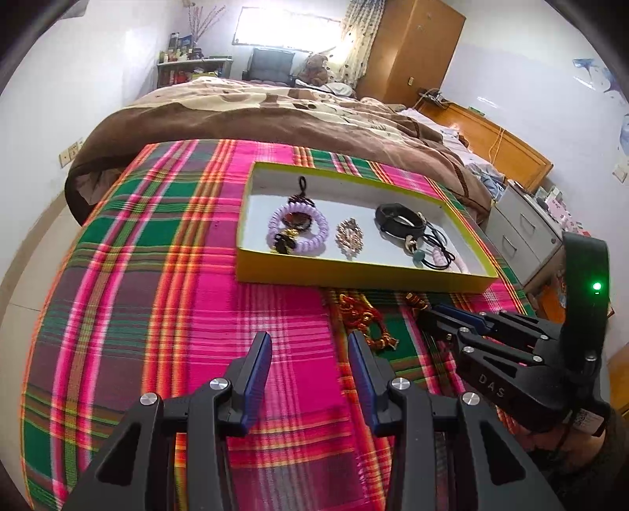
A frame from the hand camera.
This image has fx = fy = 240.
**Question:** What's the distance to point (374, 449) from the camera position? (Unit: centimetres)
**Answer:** About 11.8 cm.

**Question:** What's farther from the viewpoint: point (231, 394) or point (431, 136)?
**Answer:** Point (431, 136).

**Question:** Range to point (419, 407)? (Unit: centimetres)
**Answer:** About 6.4 cm.

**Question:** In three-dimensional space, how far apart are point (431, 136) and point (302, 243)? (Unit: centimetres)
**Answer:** About 145.6 cm.

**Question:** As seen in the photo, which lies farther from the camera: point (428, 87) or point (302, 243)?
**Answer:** Point (428, 87).

